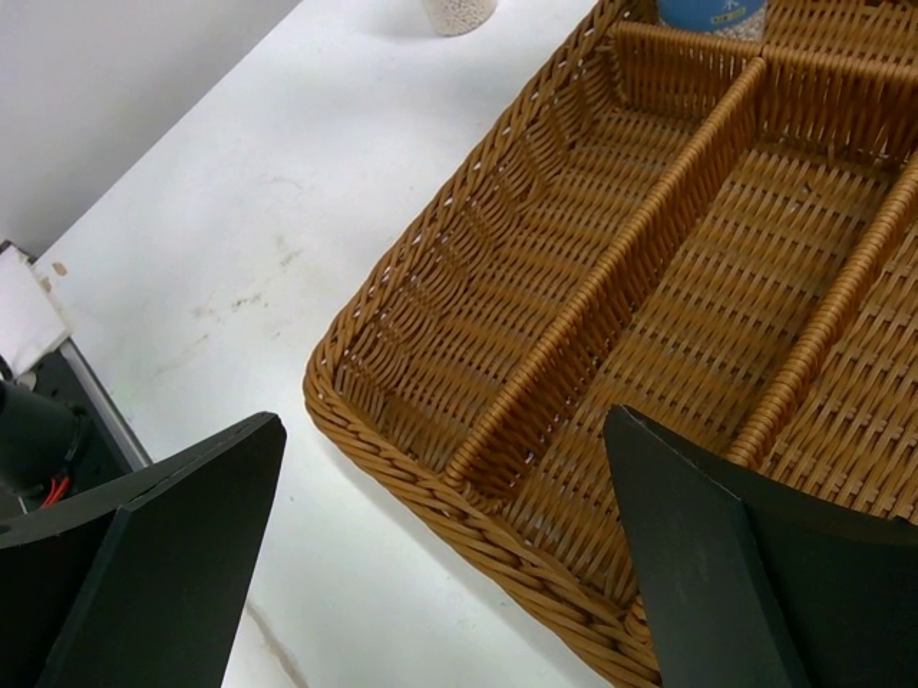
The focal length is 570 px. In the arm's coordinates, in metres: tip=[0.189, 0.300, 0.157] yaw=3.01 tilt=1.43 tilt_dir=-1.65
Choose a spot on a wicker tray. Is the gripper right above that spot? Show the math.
Wicker tray: pixel (661, 240)
Spot straight below the gripper: (554, 534)
Offset right in the picture ~ 0.072 m
Offset up in the picture ~ 0.126 m
Picture right, in the arm's axes = (cos(yaw), sin(yaw)) = (cos(3.01), sin(3.01)) = (-0.991, 0.131)
Picture up, in the arm's axes = (-sin(yaw), cos(yaw)) = (-0.131, -0.991)
Move = offset right * picture right + offset up * picture up = 0.072 * (-0.991, 0.131) + 0.126 * (-0.131, -0.991) = (-0.088, -0.115) m
Goal = tip + move = (0.189, 0.300) + (-0.088, -0.115) = (0.101, 0.185) m
Length of the move = sqrt((-0.088)**2 + (-0.115)**2) = 0.145 m
Lined up (within 0.02 m)? 0.145 >= 0.02, so no
